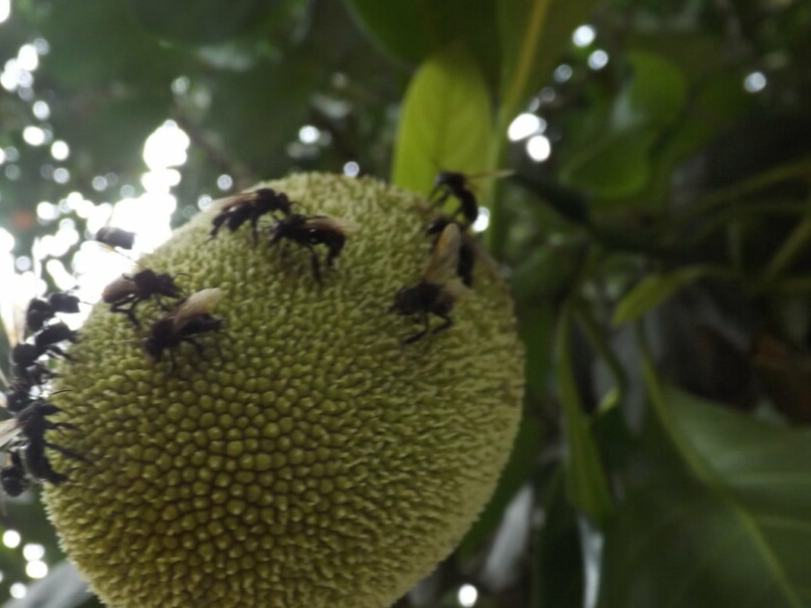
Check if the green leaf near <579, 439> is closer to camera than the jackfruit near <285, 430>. no
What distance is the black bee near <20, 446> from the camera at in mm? 88
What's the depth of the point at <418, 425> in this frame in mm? 88
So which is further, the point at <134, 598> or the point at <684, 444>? point at <684, 444>
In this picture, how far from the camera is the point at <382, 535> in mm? 87
